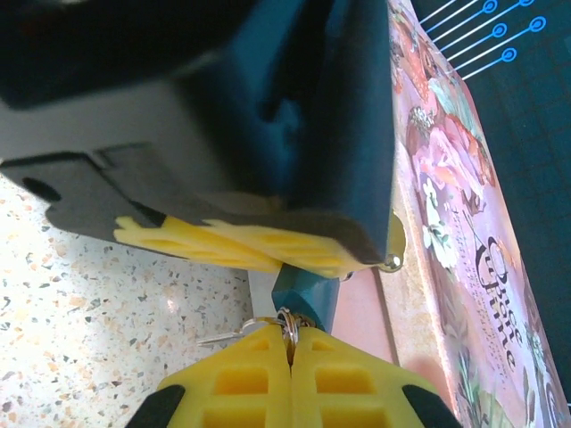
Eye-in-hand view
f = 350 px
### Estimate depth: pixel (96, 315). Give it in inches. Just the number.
5

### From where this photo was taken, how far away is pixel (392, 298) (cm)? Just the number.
12

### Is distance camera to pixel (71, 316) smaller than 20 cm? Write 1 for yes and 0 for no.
1

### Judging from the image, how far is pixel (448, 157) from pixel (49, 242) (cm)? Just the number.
18

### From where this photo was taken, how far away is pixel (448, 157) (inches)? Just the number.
7

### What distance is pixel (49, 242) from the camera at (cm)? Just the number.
13

